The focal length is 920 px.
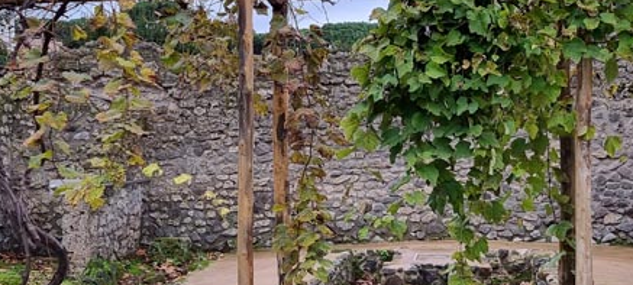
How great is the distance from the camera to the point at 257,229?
11726 mm

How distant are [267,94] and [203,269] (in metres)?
2.95

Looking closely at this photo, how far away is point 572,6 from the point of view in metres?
4.15

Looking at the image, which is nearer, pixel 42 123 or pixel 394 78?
pixel 394 78

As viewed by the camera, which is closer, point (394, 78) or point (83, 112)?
point (394, 78)

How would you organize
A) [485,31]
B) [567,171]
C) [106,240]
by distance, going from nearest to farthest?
[485,31] < [567,171] < [106,240]

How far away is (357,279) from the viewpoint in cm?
944

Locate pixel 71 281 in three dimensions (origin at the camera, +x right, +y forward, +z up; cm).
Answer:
(-242, 950, -140)

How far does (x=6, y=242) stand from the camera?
11420 millimetres

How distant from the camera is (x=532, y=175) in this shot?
464 cm

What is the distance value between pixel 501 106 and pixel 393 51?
567mm

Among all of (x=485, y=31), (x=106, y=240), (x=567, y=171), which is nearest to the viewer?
(x=485, y=31)

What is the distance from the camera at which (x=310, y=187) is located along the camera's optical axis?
16.8 feet

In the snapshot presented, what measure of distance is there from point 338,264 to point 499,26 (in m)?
4.91

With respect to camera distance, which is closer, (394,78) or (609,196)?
(394,78)

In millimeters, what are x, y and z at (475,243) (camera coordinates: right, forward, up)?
(820, 4640, -521)

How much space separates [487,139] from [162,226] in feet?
27.4

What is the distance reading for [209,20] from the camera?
513 cm

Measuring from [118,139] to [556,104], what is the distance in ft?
8.32

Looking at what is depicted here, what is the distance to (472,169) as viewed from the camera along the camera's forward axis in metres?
4.29

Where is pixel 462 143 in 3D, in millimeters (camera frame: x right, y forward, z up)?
(675, 4173, -6)

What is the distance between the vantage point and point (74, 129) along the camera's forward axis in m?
11.9

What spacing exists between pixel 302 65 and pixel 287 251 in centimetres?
102
